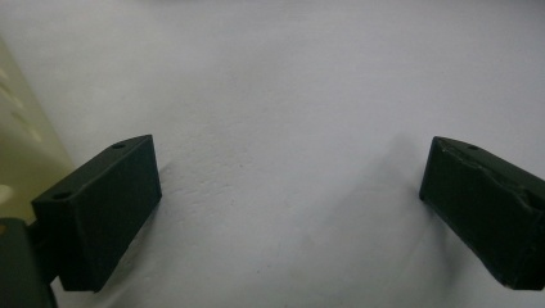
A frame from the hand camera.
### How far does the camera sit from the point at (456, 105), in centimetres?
11

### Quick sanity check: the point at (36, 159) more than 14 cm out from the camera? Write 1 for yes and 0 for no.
0

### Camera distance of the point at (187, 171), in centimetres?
10

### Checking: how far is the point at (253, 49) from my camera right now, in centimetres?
12

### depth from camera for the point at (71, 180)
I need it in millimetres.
63

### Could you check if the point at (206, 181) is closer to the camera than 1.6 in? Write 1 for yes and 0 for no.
0

